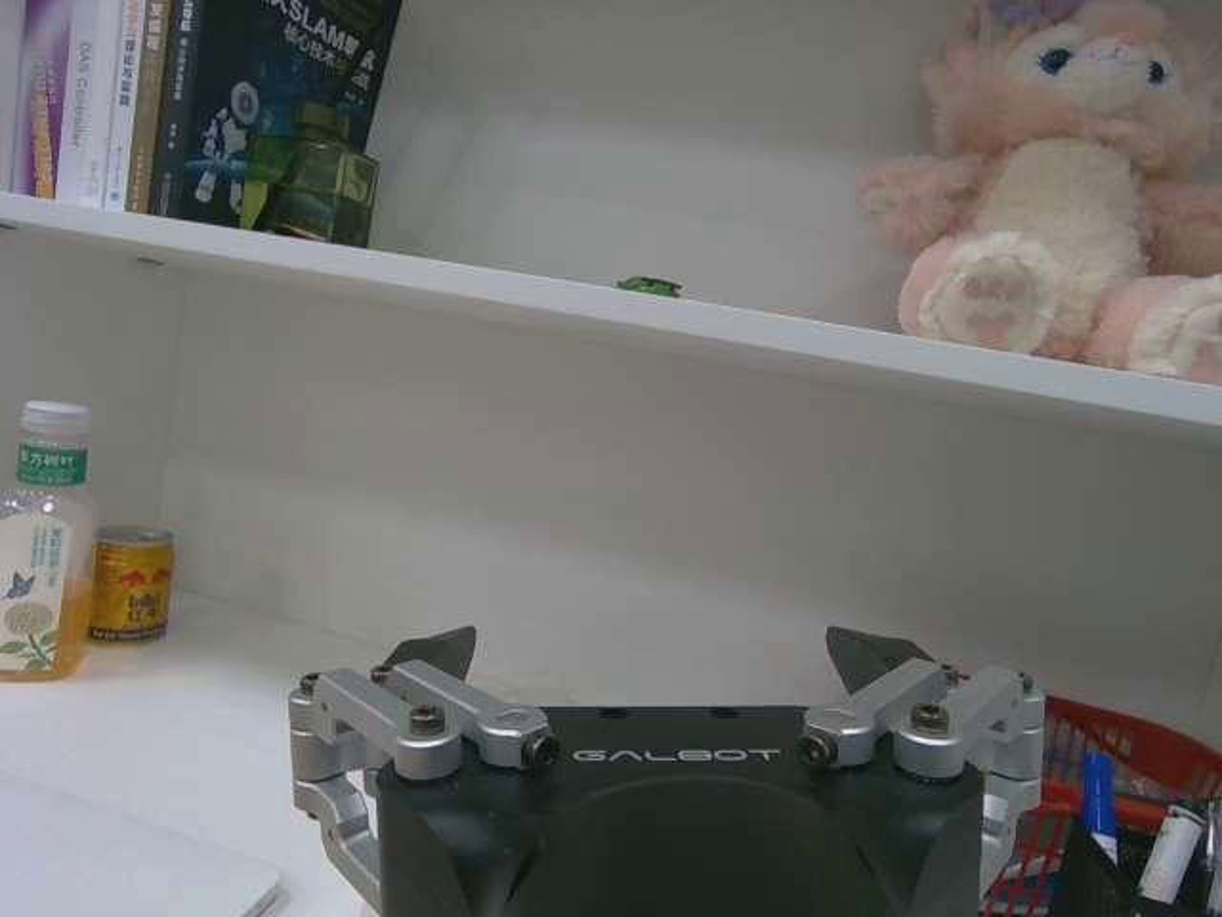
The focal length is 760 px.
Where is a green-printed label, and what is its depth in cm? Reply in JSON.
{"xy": [39, 547], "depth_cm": 53.5}
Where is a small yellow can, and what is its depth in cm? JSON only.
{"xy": [130, 583], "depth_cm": 62.1}
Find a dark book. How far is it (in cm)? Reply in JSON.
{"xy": [268, 94], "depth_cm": 58.6}
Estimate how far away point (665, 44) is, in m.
0.63
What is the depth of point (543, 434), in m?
0.68
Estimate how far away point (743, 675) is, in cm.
65.4
